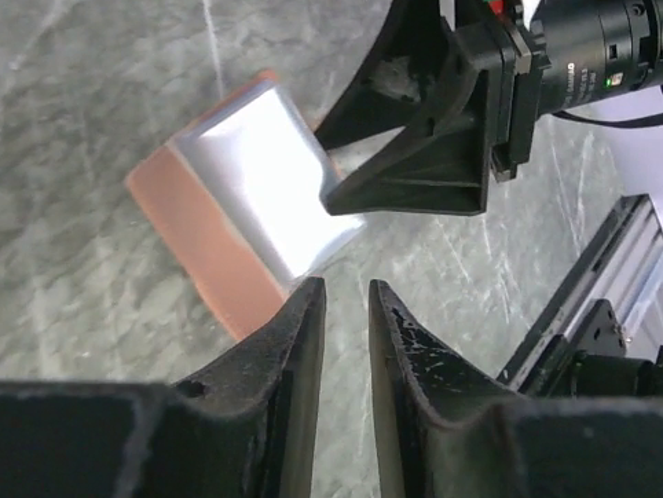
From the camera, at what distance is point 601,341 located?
0.520 meters

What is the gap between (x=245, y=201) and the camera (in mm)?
274

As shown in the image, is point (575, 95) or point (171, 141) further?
point (171, 141)

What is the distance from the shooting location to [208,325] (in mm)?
281

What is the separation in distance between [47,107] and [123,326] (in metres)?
0.105

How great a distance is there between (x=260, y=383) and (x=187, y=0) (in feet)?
0.861

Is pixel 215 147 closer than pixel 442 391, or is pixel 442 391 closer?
pixel 442 391

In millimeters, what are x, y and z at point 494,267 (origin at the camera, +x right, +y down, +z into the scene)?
(133, 15, 437)

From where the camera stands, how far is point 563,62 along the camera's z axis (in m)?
0.220

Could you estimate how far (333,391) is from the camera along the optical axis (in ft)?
1.074

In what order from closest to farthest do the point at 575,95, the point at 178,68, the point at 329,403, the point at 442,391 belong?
1. the point at 442,391
2. the point at 575,95
3. the point at 178,68
4. the point at 329,403

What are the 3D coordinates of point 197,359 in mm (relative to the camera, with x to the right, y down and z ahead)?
(-22, 18, 90)

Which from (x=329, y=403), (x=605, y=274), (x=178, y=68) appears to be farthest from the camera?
(x=605, y=274)

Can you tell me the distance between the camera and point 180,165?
25.1 centimetres

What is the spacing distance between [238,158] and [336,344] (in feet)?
0.428

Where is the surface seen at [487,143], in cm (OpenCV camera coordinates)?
(6.7, -4.5, 22.6)

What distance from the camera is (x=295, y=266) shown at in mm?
288

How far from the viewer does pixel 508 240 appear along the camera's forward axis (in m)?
0.451

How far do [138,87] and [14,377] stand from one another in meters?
0.143

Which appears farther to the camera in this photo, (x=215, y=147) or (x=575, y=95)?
(x=215, y=147)

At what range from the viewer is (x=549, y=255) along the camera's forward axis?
491 mm

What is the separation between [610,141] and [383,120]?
419 millimetres
